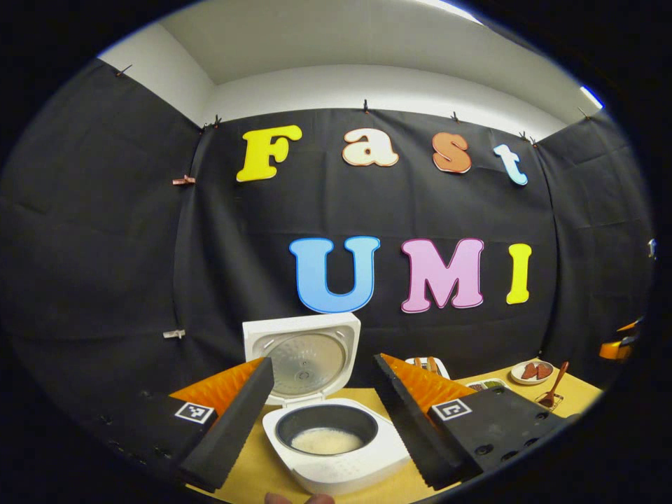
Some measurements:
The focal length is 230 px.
What distance separates the point at (257, 314) from the camera (metres)? 0.76 m
Let me know the depth of the point at (176, 218). Use metres. 0.77 m
Would the point at (400, 206) be more than 2 m from the camera in this shot? True or false? false
Estimate the true distance between the point at (438, 282) and the point at (400, 206). Use metres. 0.35 m
Give the depth of the point at (483, 218) relative to the camera. Use metres. 0.77 m
